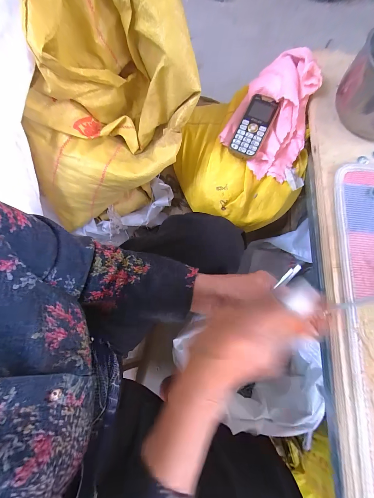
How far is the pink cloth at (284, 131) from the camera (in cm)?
41.0
